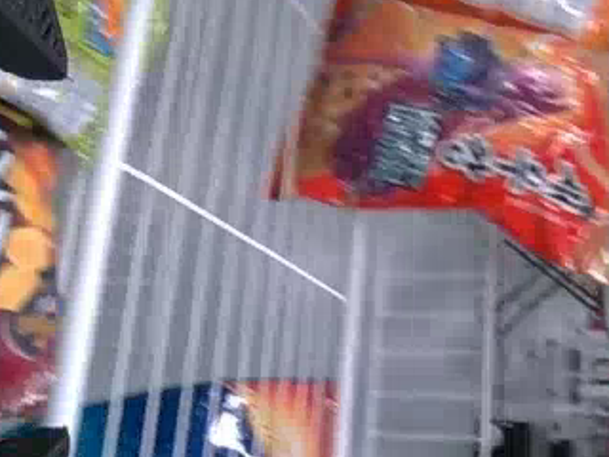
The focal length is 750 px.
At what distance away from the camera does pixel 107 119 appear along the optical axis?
312mm

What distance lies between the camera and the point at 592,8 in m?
0.495

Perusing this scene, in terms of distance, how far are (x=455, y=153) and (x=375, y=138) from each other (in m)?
0.048

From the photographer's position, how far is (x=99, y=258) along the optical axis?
0.297 metres

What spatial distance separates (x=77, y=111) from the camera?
558 millimetres

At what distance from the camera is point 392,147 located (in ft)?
1.439

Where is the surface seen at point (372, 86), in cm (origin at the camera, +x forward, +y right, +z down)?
(45.8, 4.2, -8.6)

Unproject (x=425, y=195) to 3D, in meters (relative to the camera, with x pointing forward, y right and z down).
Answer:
(0.431, 0.070, -0.019)

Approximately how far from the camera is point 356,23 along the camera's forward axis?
0.491 m

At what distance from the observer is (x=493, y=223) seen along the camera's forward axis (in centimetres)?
42.9

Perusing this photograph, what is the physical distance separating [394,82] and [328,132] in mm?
51

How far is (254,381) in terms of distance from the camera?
1.525 ft

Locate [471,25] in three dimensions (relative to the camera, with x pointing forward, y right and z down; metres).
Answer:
(0.477, 0.107, -0.130)

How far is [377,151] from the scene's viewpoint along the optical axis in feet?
1.444
